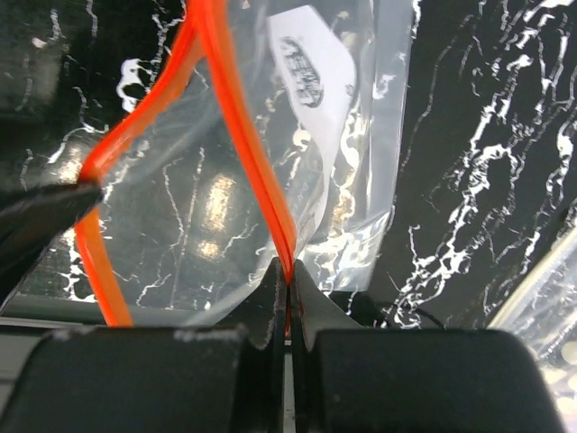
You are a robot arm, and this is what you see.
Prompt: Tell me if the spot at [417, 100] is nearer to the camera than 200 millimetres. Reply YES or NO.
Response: NO

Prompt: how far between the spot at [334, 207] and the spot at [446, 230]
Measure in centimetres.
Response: 12.5 centimetres

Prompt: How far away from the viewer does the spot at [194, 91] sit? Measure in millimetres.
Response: 256 millimetres

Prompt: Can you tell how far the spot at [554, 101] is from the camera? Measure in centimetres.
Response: 32.1 centimetres

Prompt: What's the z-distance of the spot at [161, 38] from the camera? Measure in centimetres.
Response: 23.8 centimetres

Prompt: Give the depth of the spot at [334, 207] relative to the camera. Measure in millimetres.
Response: 316 millimetres

